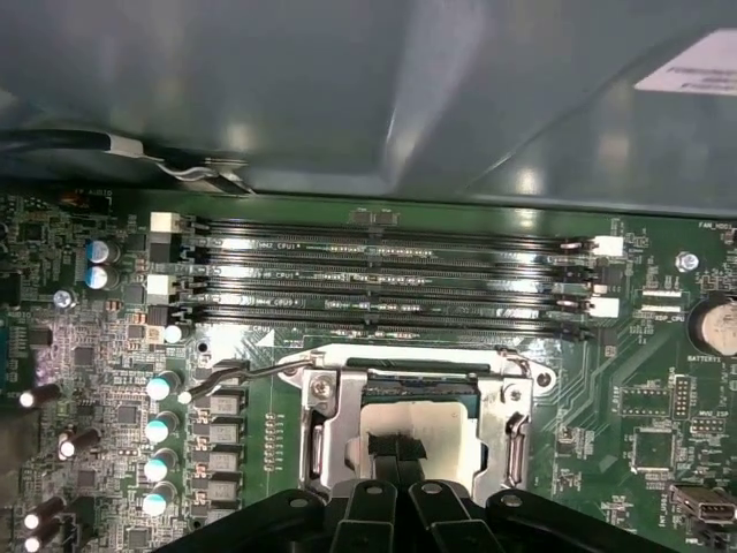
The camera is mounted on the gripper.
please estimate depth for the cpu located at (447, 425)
~6.4 inches
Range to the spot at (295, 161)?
~5.4 inches
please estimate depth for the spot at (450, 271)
~6.6 inches
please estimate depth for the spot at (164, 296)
~5.9 inches
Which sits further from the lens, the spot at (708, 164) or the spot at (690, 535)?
the spot at (690, 535)
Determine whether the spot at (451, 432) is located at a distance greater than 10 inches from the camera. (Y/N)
N
